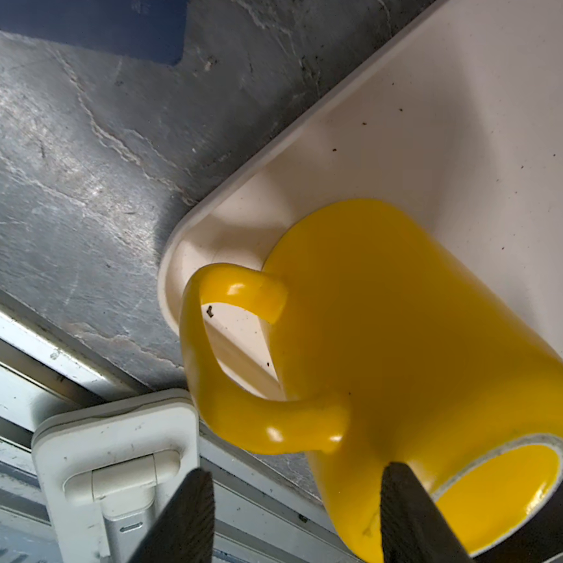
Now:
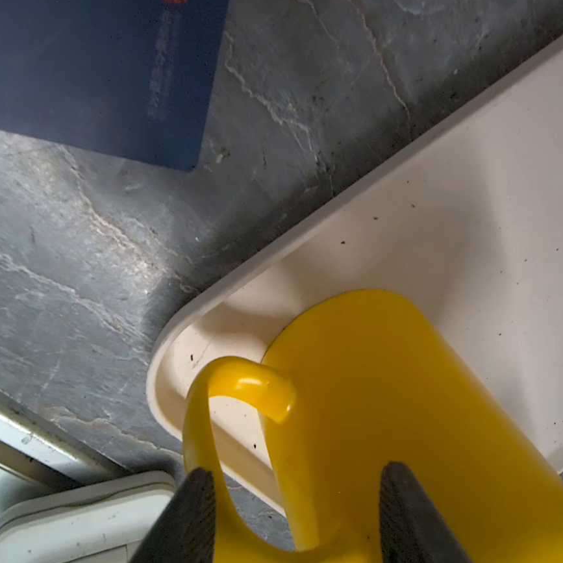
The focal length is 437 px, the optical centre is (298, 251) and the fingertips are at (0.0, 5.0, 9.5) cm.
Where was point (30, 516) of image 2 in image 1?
[64, 425]
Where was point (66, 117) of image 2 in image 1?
[56, 16]
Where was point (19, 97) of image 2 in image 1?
out of view
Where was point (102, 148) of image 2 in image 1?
[92, 44]
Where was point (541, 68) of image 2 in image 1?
out of view
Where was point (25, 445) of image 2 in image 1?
[54, 360]
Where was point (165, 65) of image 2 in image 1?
out of view
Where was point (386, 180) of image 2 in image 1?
[363, 76]
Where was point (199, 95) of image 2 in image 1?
out of view
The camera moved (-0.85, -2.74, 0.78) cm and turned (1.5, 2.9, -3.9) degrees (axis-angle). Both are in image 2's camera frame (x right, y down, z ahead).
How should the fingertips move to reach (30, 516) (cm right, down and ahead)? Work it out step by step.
In image 1: (64, 425)
Lens distortion: small
Corrected for the turn = (64, 425) rotated by (-1.5, -2.9, 3.9) degrees = (20, 426)
Parallax in y = 426 − 516 = -90 px
Pixels from centre = 426 − 251 = 175 px
Depth = (focal length × move down − pixels from centre × move ahead) ÷ parallax = (437 × (-2.74) − 175 × 0.78) ÷ (-90) = (-1197.38 − 136.5) ÷ (-90) = -1333.88 ÷ (-90) = 14.8 cm
Right of the camera ≈ -9.0 cm
Down from the camera ≈ 8.4 cm
From the fingertips = (right, down, depth) − fingertips = (-9.0, 8.4, 14.8) − (0.0, 5.0, 9.5) = (-9.0, 3.4, 5.3) cm
Between the fingers? no
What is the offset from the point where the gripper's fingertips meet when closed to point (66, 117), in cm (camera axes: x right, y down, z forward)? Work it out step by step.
In image 1: (56, 16)
Lens distortion: small
Corrected for the turn = (56, 16) rotated by (-1.5, -2.9, 3.9) degrees = (47, 7)
Parallax in y = 7 − 117 = -110 px
Pixels from centre = 7 − 251 = -244 px
Depth = (focal length × move down − pixels from centre × move ahead) ÷ parallax = (437 × (-2.74) − (-244) × 0.78) ÷ (-110) = (-1197.38 − (-190.32)) ÷ (-110) = -1007.06 ÷ (-110) = 9.2 cm
Right of the camera ≈ -4.9 cm
Down from the camera ≈ -2.6 cm
From the fingertips = (right, down, depth) − fingertips = (-4.9, -2.6, 9.2) − (0.0, 5.0, 9.5) = (-4.9, -7.6, -0.3) cm
Between the fingers? no
